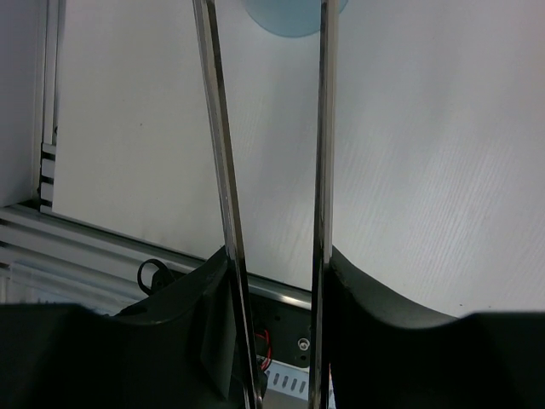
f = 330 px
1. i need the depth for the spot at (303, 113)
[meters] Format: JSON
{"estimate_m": 0.320}
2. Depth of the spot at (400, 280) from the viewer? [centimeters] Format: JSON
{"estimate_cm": 34.8}
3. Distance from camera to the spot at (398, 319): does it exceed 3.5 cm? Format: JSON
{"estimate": true}
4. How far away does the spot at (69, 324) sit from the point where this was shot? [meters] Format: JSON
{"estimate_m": 0.036}
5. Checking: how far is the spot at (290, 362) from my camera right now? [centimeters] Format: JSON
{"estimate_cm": 38.6}
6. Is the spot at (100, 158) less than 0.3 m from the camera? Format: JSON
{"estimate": false}
